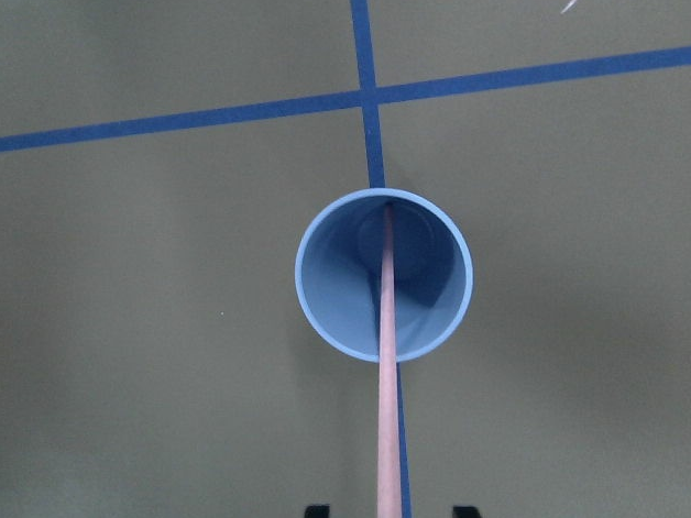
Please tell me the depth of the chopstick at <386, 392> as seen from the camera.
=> 179 mm.
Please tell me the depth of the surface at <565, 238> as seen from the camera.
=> 310 mm.
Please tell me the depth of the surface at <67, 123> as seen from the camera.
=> 351 mm.
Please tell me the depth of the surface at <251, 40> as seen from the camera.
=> 319 mm.
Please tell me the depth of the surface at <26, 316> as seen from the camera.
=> 387 mm.
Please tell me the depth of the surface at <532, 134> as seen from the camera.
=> 302 mm.
